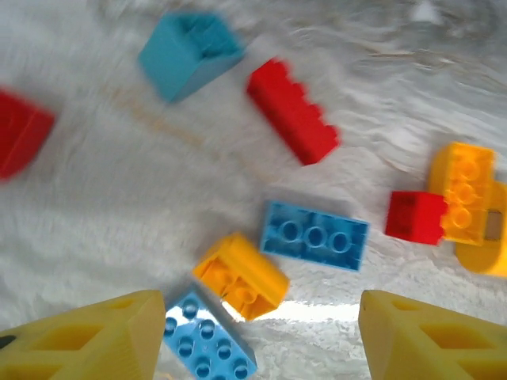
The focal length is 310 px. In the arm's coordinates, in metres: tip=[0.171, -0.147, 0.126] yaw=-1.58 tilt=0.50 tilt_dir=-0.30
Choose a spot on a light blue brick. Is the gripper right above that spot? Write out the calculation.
Light blue brick: at (207, 345)
Going straight down, the gripper lands at: (239, 258)
Offset right in the image ≈ -0.019 m
Offset up in the image ≈ -0.053 m
Image right, in the arm's axes = (cos(yaw), sin(yaw)) = (cos(-1.58), sin(-1.58)) = (-0.009, -1.000)
Image up, in the arm's axes = (-sin(yaw), cos(yaw)) = (1.000, -0.009)
Move = offset right × image right + offset up × image up = -0.019 × (-0.009, -1.000) + (-0.053) × (1.000, -0.009) = (-0.053, 0.019) m
New position = tip + move = (0.171, -0.147) + (-0.053, 0.019) = (0.118, -0.128) m
Length of the move = √((-0.053)² + 0.019²) = 0.056 m
Lined up (within 0.02 m)? 0.056 ≥ 0.02, so no
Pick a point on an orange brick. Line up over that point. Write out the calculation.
Orange brick: at (242, 275)
Going straight down, the gripper lands at: (239, 258)
Offset right in the image ≈ 0.001 m
Offset up in the image ≈ -0.008 m
Image right, in the arm's axes = (cos(yaw), sin(yaw)) = (cos(-1.58), sin(-1.58)) = (-0.009, -1.000)
Image up, in the arm's axes = (-sin(yaw), cos(yaw)) = (1.000, -0.009)
Move = offset right × image right + offset up × image up = 0.001 × (-0.009, -1.000) + (-0.008) × (1.000, -0.009) = (-0.008, -0.001) m
New position = tip + move = (0.171, -0.147) + (-0.008, -0.001) = (0.163, -0.148) m
Length of the move = √((-0.008)² + (-0.001)²) = 0.008 m
Lined up to begin with (within 0.02 m)? 0.008 < 0.02, so yes
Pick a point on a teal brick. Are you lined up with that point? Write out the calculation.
Teal brick: at (191, 55)
Going straight down, the gripper lands at: (239, 258)
Offset right in the image ≈ -0.026 m
Offset up in the image ≈ 0.109 m
Image right, in the arm's axes = (cos(yaw), sin(yaw)) = (cos(-1.58), sin(-1.58)) = (-0.009, -1.000)
Image up, in the arm's axes = (-sin(yaw), cos(yaw)) = (1.000, -0.009)
Move = offset right × image right + offset up × image up = -0.026 × (-0.009, -1.000) + 0.109 × (1.000, -0.009) = (0.109, 0.025) m
New position = tip + move = (0.171, -0.147) + (0.109, 0.025) = (0.280, -0.122) m
Length of the move = √(0.109² + 0.025²) = 0.112 m
Lined up (within 0.02 m)? 0.112 ≥ 0.02, so no
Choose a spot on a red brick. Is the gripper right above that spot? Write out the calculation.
Red brick: at (292, 123)
Going straight down, the gripper lands at: (239, 258)
Offset right in the image ≈ 0.030 m
Offset up in the image ≈ 0.076 m
Image right, in the arm's axes = (cos(yaw), sin(yaw)) = (cos(-1.58), sin(-1.58)) = (-0.009, -1.000)
Image up, in the arm's axes = (-sin(yaw), cos(yaw)) = (1.000, -0.009)
Move = offset right × image right + offset up × image up = 0.030 × (-0.009, -1.000) + 0.076 × (1.000, -0.009) = (0.076, -0.031) m
New position = tip + move = (0.171, -0.147) + (0.076, -0.031) = (0.247, -0.178) m
Length of the move = √(0.076² + (-0.031)²) = 0.082 m
Lined up (within 0.02 m)? 0.082 ≥ 0.02, so no
